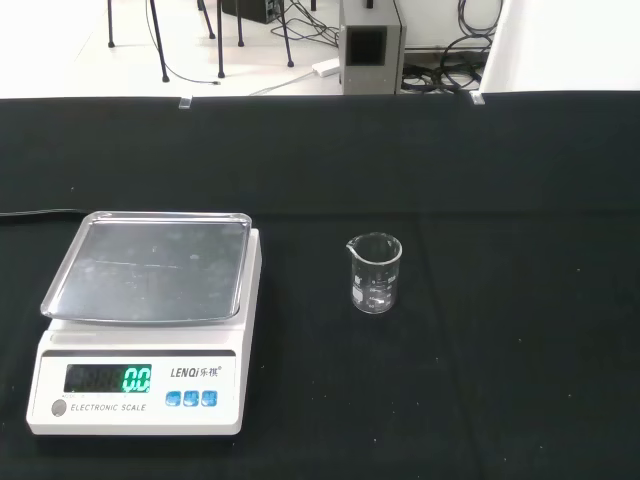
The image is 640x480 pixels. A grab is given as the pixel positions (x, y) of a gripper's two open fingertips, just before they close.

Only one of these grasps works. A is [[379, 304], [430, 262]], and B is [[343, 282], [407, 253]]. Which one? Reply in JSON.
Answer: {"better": "B", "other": "slips"}

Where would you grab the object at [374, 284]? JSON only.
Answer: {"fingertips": [[335, 263], [408, 270]]}

